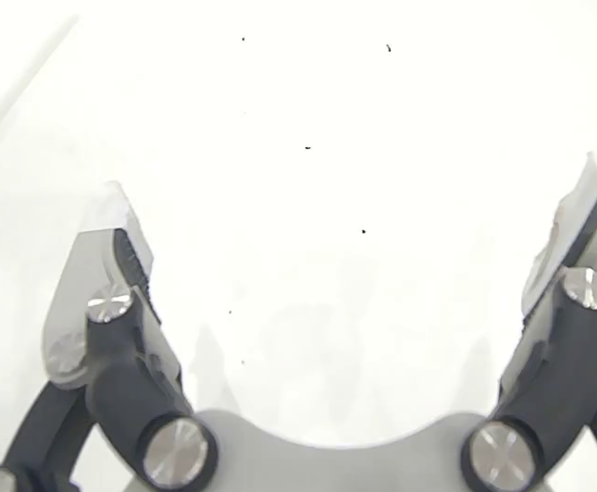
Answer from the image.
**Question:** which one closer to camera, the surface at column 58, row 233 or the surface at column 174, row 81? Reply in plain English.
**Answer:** I'd say the surface at column 58, row 233.

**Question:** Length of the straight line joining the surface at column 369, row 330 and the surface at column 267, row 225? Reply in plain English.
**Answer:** I'd say 7.1cm.

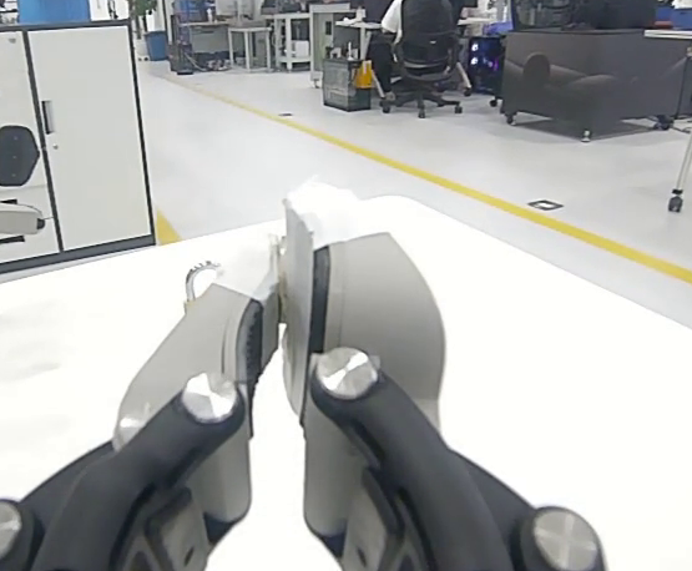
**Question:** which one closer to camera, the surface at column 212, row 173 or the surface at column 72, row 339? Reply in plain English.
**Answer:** I'd say the surface at column 72, row 339.

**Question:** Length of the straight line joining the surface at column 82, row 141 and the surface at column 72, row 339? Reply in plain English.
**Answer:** I'd say 199.2cm.

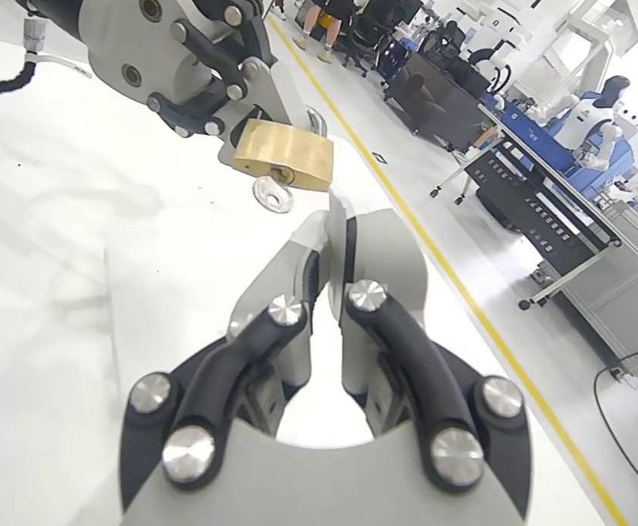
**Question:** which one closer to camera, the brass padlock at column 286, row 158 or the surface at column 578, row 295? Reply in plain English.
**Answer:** I'd say the brass padlock at column 286, row 158.

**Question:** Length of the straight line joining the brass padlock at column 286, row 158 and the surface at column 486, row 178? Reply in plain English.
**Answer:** I'd say 307.5cm.

